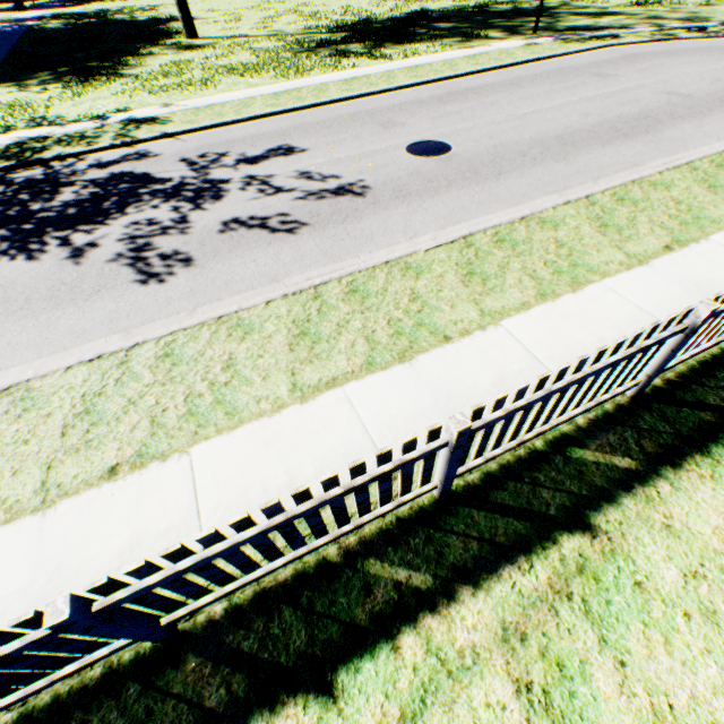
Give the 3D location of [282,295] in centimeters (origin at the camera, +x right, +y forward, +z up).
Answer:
(-119, 538, 98)

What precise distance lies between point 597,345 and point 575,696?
11.3 feet

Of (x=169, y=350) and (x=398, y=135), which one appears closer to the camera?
(x=169, y=350)

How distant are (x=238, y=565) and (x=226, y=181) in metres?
8.37

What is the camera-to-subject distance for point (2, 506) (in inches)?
139

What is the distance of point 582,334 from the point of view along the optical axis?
14.9 ft

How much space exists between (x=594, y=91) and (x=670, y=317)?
12232mm

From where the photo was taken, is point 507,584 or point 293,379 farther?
point 293,379

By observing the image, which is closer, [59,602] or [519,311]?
[59,602]

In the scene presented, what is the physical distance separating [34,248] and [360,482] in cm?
826

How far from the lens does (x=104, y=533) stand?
10.9 ft

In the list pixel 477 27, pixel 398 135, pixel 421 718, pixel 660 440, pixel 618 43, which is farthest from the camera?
pixel 477 27

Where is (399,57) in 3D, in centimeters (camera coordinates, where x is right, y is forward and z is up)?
(165, 1578, 1329)

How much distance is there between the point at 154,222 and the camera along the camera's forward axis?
24.0ft

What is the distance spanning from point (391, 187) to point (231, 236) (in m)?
3.50

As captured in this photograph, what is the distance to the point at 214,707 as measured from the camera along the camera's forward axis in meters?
2.57

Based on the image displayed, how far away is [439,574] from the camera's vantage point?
303 cm

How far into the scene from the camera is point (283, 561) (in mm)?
2889

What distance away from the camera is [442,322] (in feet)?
15.8

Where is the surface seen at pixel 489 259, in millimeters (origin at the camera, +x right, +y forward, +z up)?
(1989, 5656, 1600)

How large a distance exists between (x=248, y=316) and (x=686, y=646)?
5421mm

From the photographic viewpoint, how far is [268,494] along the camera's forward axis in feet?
11.3

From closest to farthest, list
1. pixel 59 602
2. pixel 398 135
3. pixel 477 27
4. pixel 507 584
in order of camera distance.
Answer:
pixel 59 602 → pixel 507 584 → pixel 398 135 → pixel 477 27
